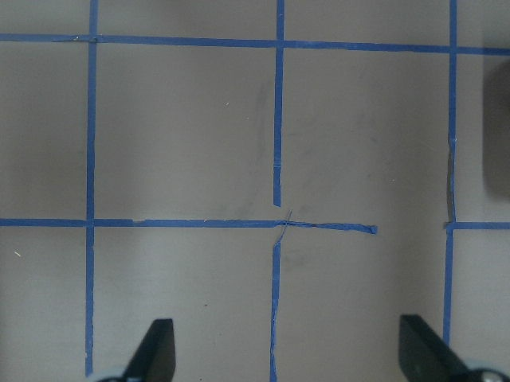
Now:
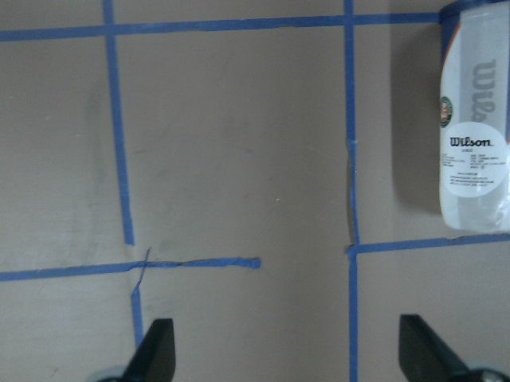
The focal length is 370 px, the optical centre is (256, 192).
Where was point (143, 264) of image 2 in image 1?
[285, 223]
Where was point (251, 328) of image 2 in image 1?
[365, 284]
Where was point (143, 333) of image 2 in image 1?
[279, 279]
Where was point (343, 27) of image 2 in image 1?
[448, 54]
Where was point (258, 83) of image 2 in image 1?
[385, 91]
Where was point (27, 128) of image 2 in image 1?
[213, 111]
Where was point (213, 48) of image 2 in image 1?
[354, 64]
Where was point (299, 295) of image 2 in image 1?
[405, 259]
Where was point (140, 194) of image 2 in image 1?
[289, 167]
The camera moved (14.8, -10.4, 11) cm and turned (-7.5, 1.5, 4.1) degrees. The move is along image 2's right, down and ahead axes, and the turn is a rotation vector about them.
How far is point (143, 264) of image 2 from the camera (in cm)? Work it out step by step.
Match in image 1: (285, 223)
Lens distortion: small
With the camera's turn undone = (285, 223) rotated by (7.5, -1.5, -4.1) degrees = (276, 173)
Shift in x = 276 - 143 = 133 px
Pixels from centre = 276 - 256 = 20 px
Depth = (focal length * move right - pixels from centre * move ahead) / shift = (370 * 14.8 - 20 * 11) / 133 = (5476 - 220) / 133 = 5256 / 133 = 39.5 cm
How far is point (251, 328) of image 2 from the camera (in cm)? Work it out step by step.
Match in image 1: (365, 284)
Lens distortion: small
With the camera's turn undone = (365, 284) rotated by (7.5, -1.5, -4.1) degrees = (357, 226)
Shift in x = 357 - 251 = 106 px
Pixels from centre = 357 - 256 = 101 px
Depth = (focal length * move right - pixels from centre * move ahead) / shift = (370 * 14.8 - 101 * 11) / 106 = (5476 - 1111) / 106 = 4365 / 106 = 41.2 cm
